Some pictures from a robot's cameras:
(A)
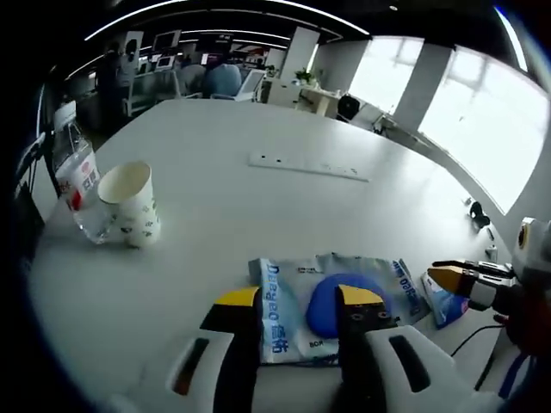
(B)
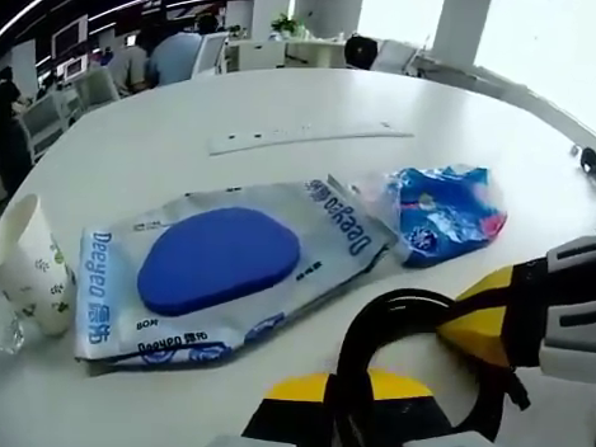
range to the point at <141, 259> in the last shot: 16.4 cm
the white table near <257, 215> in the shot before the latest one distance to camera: 24.9 cm
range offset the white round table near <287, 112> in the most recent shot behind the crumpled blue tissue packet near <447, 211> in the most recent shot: 20.6 cm
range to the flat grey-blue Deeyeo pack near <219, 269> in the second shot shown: 15.9 cm
